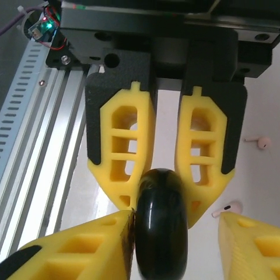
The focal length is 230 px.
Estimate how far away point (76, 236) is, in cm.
7.0
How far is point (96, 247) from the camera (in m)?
0.070
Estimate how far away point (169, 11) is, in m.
0.087
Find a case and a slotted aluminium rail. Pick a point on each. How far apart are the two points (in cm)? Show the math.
Case: at (159, 228), depth ≈ 7.6 cm
Slotted aluminium rail: at (29, 117), depth ≈ 33.0 cm
Gap across the image ≈ 21.4 cm
Depth gap = 33.0 - 7.6 = 25.4 cm
Distance = sqrt(gap across the image^2 + depth gap^2) = sqrt(21.4^2 + 25.4^2) = 33.2 cm
